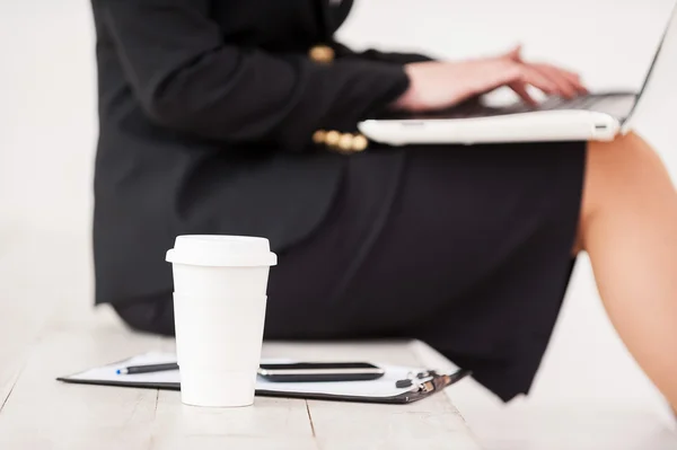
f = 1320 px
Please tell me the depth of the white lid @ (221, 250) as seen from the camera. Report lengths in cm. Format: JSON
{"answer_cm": 108.8}
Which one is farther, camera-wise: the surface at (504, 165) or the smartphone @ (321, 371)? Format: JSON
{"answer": "surface at (504, 165)"}
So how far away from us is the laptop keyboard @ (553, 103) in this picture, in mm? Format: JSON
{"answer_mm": 1536}
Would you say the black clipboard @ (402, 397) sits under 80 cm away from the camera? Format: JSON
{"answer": false}
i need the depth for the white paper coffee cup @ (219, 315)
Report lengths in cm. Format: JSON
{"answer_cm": 109.7}
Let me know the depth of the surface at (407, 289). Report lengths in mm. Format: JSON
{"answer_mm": 1454}
